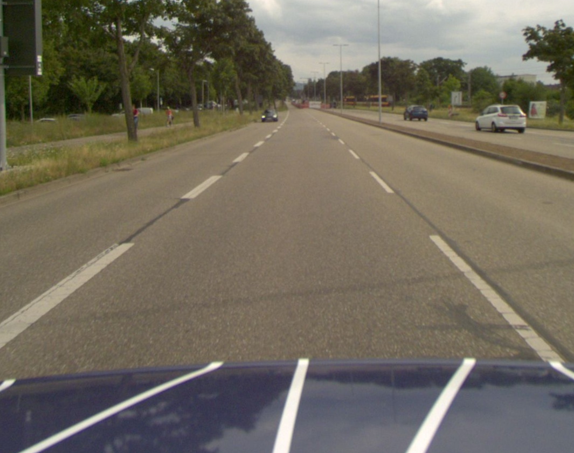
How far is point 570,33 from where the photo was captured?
1300 inches

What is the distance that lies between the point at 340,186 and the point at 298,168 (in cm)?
401

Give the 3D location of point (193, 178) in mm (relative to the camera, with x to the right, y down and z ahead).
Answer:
(-2288, -1237, 12321)

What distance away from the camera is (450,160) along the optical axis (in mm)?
12700

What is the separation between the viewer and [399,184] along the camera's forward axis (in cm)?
938

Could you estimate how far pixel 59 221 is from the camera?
816 cm

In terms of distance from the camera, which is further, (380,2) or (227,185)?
(380,2)

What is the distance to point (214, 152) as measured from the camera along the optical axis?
19.0 m

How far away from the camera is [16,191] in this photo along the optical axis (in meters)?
9.94

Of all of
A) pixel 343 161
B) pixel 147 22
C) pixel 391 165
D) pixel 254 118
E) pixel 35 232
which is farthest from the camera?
pixel 254 118

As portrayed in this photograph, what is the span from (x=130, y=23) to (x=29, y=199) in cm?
1359

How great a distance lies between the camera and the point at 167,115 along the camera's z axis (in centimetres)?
4370

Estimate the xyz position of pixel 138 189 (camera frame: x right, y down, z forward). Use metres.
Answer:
(-3.20, -0.85, 10.89)

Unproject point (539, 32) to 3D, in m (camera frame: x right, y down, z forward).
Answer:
(19.54, -14.73, 34.83)

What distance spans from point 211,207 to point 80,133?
819 inches

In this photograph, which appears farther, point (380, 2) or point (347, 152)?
point (380, 2)

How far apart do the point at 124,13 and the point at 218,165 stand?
8.05m

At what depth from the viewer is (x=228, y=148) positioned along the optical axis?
67.0 ft

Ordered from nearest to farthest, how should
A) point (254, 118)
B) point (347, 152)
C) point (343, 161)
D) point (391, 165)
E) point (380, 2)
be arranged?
point (391, 165), point (343, 161), point (347, 152), point (380, 2), point (254, 118)

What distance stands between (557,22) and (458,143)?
1035 inches

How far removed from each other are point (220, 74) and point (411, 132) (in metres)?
22.4

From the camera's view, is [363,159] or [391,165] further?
[363,159]

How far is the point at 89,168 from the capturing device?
12.9 m
